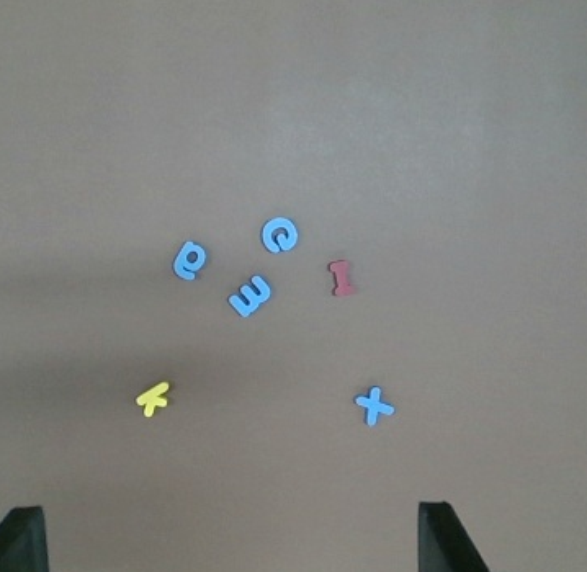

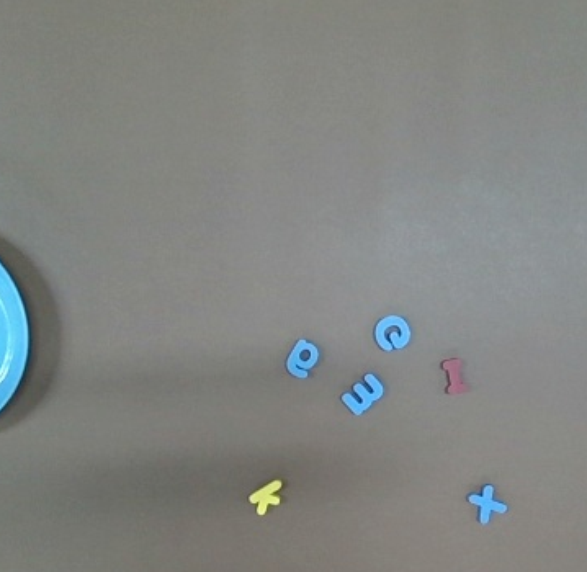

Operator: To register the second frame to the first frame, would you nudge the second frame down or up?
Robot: Up.
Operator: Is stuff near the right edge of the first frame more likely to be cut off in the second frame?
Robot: Yes.
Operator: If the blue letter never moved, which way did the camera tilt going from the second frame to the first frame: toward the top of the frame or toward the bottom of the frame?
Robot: Toward the bottom of the frame.
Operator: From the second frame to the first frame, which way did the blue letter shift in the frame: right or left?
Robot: Left.
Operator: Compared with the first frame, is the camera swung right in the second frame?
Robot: No.
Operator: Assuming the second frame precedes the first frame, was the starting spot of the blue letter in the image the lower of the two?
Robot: Yes.
